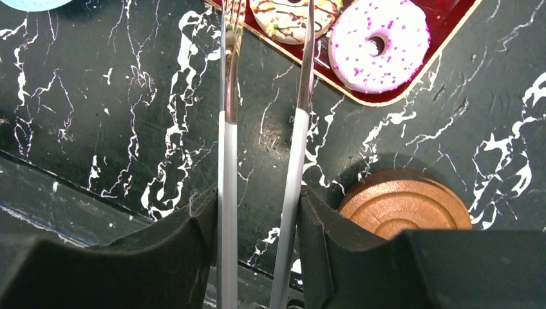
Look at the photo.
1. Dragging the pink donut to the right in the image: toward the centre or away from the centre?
away from the centre
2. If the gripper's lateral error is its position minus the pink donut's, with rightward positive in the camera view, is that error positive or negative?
negative
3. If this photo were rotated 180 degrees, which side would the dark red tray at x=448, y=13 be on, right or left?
left
